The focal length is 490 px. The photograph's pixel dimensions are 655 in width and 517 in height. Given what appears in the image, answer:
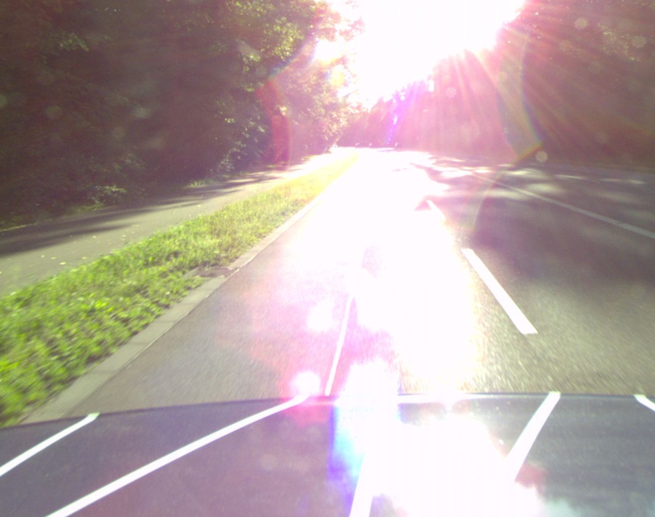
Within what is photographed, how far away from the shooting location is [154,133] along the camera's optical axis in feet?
58.6

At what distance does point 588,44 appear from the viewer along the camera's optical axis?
29.5 meters

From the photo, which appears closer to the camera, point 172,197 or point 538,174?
point 172,197

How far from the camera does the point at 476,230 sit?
896 cm

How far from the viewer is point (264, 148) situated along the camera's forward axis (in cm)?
3519

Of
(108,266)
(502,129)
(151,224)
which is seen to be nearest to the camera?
(108,266)

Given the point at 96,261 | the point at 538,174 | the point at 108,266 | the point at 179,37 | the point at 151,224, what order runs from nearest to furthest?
the point at 108,266 → the point at 96,261 → the point at 151,224 → the point at 179,37 → the point at 538,174

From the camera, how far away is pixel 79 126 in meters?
11.9

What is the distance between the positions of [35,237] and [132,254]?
10.7ft

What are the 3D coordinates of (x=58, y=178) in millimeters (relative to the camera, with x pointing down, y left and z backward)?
(-1881, 5909, -11676)

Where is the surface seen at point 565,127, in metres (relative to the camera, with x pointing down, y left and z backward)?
(-10.24, -19.03, -36.02)

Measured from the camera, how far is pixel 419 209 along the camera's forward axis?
11837mm

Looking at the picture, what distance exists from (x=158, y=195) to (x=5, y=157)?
18.4ft

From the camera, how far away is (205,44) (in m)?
16.6

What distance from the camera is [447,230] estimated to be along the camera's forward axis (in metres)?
9.00

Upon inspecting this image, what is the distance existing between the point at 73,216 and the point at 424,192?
9.58 meters

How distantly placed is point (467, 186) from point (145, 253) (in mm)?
11852

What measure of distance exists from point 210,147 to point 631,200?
15.6 metres

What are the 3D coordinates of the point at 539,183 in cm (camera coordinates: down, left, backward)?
(-262, -759, -1666)

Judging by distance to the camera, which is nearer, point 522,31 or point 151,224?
point 151,224

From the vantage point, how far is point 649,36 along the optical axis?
1317 inches

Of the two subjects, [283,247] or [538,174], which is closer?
[283,247]

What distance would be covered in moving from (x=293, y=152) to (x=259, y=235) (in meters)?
36.8
